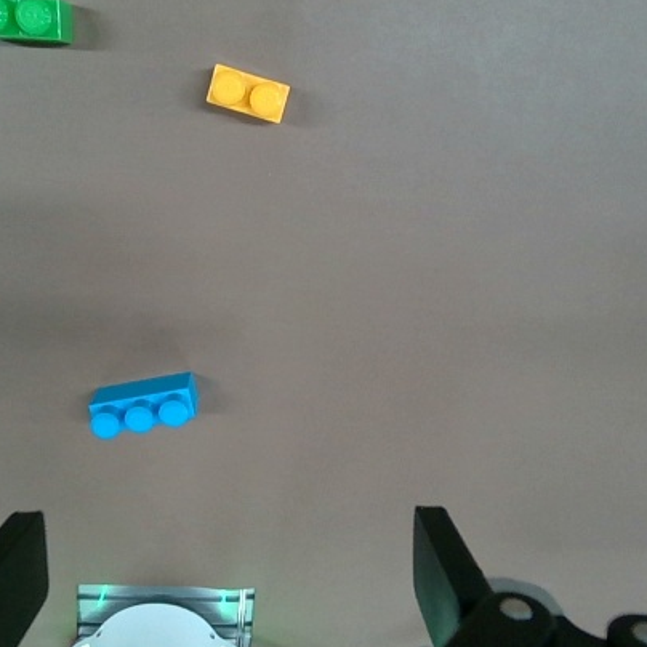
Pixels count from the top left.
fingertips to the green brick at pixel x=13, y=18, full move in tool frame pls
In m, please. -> 0.186 to the left; 0.237 up; 0.323 forward
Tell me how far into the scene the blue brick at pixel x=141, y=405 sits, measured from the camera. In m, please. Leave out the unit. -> 0.581
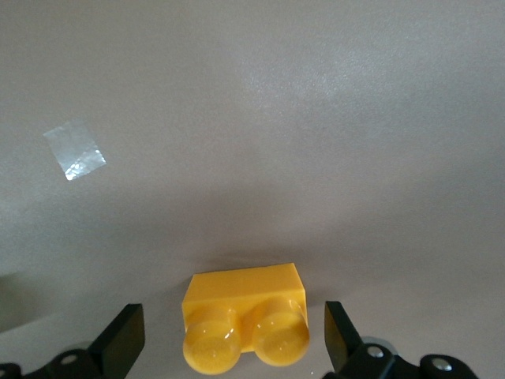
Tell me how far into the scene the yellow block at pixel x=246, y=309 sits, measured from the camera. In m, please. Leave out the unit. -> 0.154
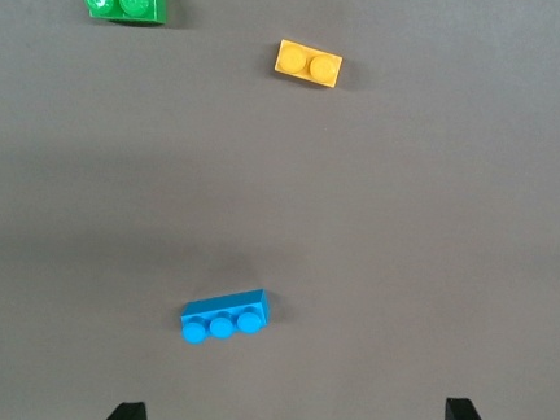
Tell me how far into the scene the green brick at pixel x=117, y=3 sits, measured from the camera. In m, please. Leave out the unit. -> 0.466
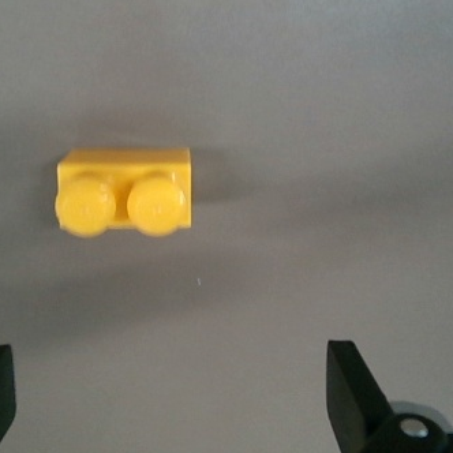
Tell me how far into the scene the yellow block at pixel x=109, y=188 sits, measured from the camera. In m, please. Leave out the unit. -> 0.241
